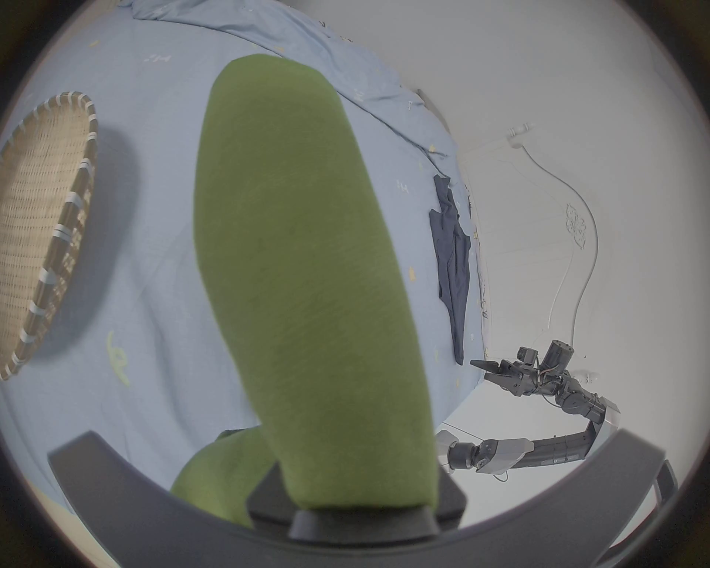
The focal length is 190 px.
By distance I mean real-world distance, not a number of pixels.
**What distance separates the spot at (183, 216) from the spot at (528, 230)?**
1234 millimeters

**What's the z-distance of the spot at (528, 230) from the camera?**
741 millimeters

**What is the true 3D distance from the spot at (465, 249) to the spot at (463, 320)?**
308 millimeters

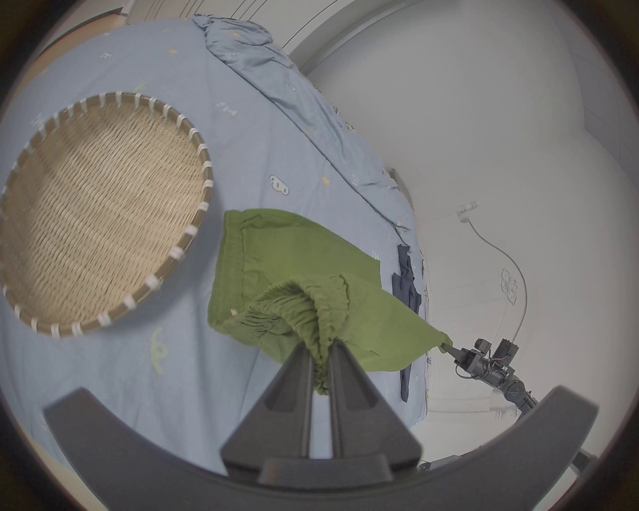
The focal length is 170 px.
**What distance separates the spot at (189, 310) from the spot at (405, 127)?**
1758 millimeters

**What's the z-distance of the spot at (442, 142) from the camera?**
1152 millimeters

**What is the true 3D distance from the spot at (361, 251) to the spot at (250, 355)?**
414 millimeters

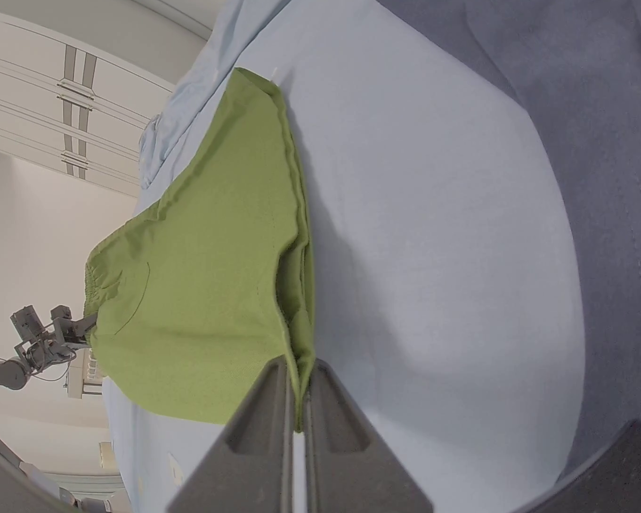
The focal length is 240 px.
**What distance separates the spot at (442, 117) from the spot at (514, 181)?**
42 millimeters

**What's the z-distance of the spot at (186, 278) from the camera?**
193 millimeters

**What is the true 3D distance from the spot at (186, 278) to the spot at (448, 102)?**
219 millimeters

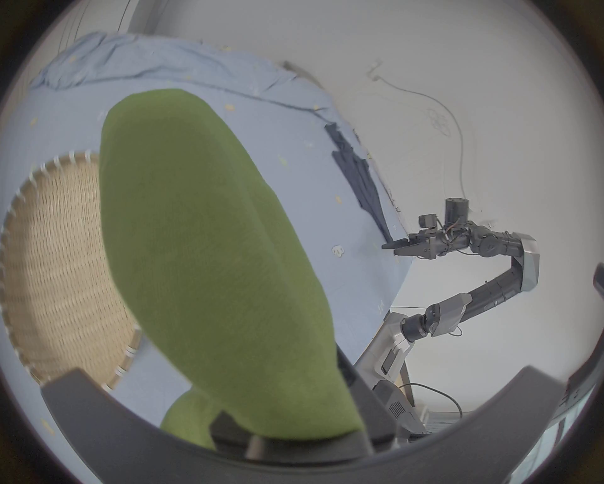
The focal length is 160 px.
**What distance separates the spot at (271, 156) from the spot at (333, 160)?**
376 millimeters

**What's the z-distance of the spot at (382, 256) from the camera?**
664 millimeters

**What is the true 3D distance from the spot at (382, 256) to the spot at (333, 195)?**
345 millimeters

